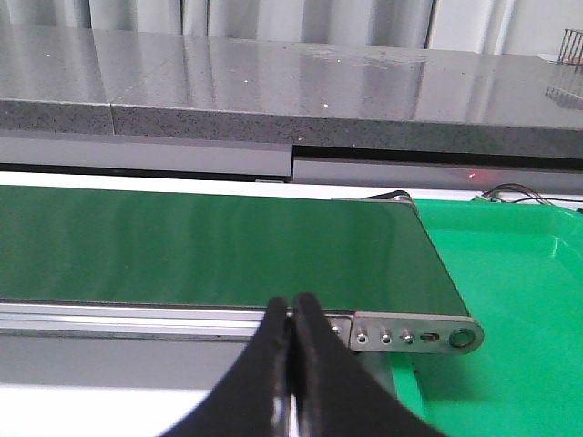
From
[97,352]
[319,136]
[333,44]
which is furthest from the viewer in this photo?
[333,44]

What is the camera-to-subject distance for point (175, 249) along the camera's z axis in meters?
0.327

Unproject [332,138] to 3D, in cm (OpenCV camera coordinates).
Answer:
(5.4, -8.7, 56.2)

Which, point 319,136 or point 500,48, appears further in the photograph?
point 500,48

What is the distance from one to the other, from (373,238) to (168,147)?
32.8 cm

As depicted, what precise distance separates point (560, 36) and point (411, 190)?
0.779 meters

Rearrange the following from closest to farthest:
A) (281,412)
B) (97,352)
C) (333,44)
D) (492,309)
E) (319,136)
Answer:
(281,412)
(97,352)
(492,309)
(319,136)
(333,44)

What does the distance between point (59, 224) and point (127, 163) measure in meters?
0.250

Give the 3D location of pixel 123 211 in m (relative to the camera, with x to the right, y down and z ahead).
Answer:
(-0.136, 0.003, 0.369)

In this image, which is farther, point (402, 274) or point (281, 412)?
point (402, 274)

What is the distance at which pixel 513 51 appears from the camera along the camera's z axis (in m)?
1.089

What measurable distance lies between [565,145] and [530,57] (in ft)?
2.036

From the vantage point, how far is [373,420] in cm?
6.4

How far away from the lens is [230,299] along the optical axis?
0.927ft

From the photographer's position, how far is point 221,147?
1.894ft

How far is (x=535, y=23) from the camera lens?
1057mm

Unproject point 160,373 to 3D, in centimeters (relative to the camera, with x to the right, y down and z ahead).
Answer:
(-9.0, 11.7, 31.9)

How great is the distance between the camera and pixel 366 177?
0.606 m

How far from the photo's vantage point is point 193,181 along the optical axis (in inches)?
23.18

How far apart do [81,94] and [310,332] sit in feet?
1.859

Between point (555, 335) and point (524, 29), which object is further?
point (524, 29)

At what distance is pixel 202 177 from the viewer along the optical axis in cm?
60.0

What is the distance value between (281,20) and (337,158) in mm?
594
